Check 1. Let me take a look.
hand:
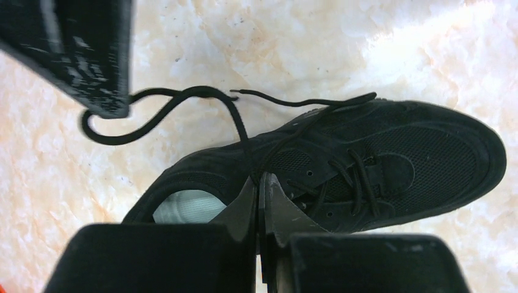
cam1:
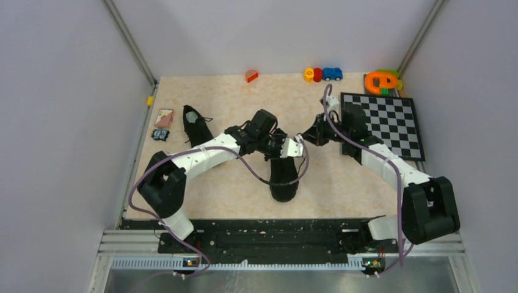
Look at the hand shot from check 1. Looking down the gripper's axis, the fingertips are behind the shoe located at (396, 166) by 0.017 meters.
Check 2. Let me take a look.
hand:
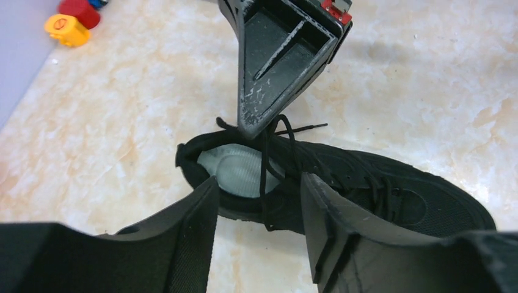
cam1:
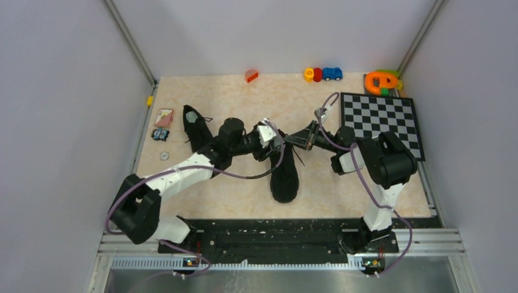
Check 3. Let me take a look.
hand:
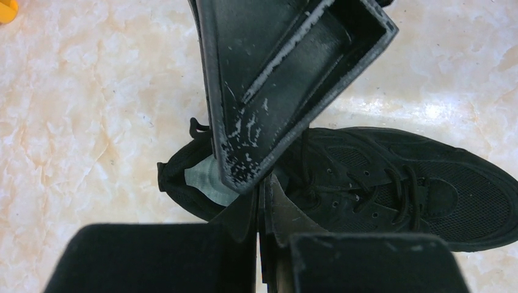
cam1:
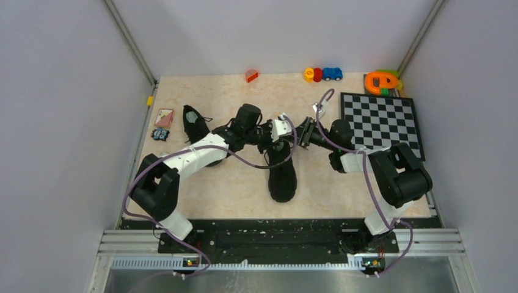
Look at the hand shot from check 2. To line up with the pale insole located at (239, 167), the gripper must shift left.
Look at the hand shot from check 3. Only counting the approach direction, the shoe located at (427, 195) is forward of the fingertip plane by 0.011 meters.
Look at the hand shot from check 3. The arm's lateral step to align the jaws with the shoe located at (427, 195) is 0.116 meters to the right.
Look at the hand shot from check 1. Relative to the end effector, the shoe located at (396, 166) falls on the right.
